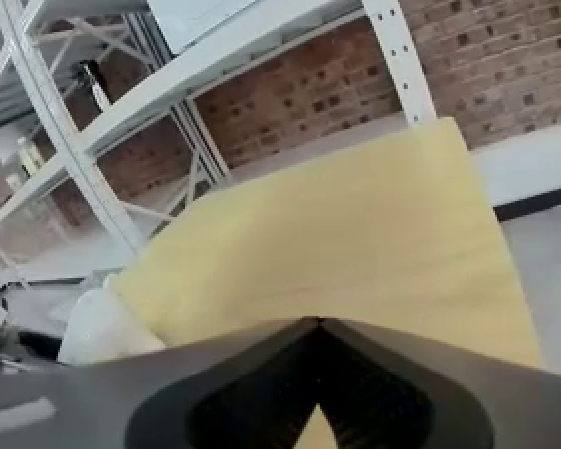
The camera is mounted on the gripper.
Input: Quick one: depth of the point at (309,215), in inches?
Output: About 15.7 inches.
Input: how far away is the point at (363,181) from the camera in this shot
Report lengths in inches.
Output: About 15.5 inches.
Input: Tell me the distance from the viewpoint to the point at (516,304). Report lengths in inches.
Output: About 6.4 inches.
Input: closer one? the point at (207,251) / the point at (365,118)
Output: The point at (207,251).
